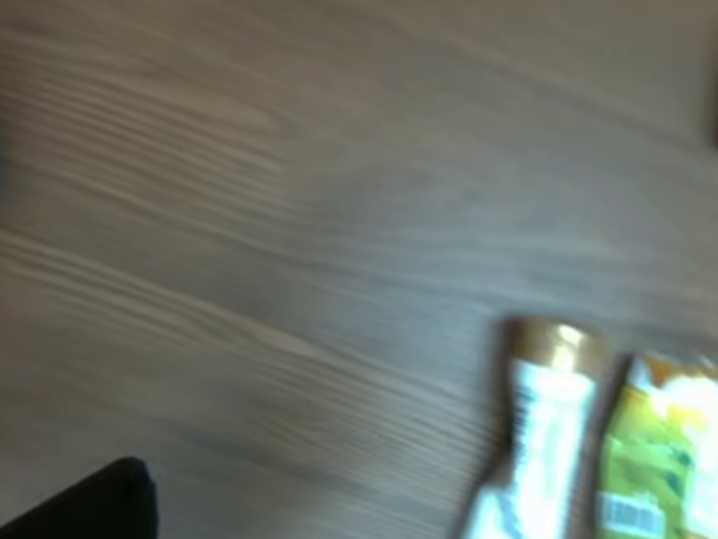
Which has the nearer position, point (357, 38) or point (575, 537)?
point (575, 537)

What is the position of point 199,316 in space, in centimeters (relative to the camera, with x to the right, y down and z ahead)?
(-9.4, 2.8, 42.2)

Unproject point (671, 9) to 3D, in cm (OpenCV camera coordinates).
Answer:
(22.2, -18.5, 45.5)

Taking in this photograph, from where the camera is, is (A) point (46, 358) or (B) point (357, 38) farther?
(B) point (357, 38)

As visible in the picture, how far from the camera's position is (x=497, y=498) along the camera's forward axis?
37.6 cm

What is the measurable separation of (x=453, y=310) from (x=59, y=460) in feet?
0.801

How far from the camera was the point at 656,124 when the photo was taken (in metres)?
0.445

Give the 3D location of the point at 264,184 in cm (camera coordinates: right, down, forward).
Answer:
(-5.7, -5.3, 43.2)

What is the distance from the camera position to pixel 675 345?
427mm

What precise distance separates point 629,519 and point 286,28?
368 millimetres

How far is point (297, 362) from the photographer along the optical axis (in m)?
0.420

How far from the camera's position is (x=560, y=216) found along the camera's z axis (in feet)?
1.428

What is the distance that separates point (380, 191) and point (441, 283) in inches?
2.75

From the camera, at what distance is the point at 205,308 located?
0.422 meters

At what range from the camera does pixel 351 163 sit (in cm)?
43.5

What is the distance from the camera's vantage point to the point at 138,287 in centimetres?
42.2

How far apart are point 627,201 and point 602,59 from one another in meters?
0.101

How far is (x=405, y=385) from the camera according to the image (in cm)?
42.0

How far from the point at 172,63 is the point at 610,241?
0.303 m

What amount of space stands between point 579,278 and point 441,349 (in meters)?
0.102
